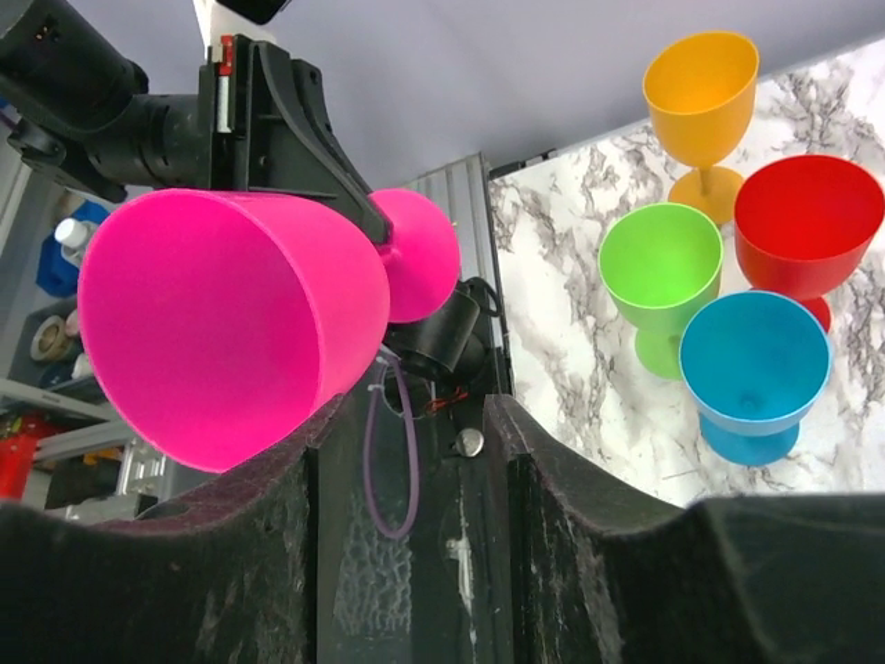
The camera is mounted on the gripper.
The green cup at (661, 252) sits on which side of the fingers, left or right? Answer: Right, judging by the image.
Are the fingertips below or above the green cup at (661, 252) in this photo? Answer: The fingertips appear below the green cup at (661, 252) in the photo.
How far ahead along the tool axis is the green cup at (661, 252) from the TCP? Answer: The green cup at (661, 252): 236 millimetres.
